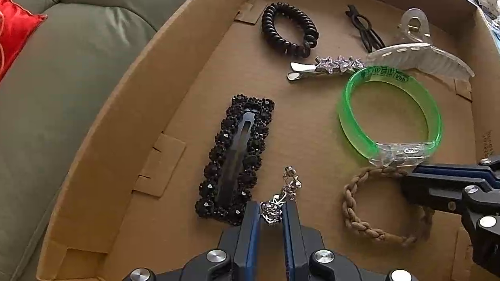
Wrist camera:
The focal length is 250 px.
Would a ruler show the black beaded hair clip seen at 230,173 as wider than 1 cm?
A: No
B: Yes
B: Yes

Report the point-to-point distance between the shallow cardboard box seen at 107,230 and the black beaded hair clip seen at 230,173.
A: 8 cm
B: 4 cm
A: 8 cm

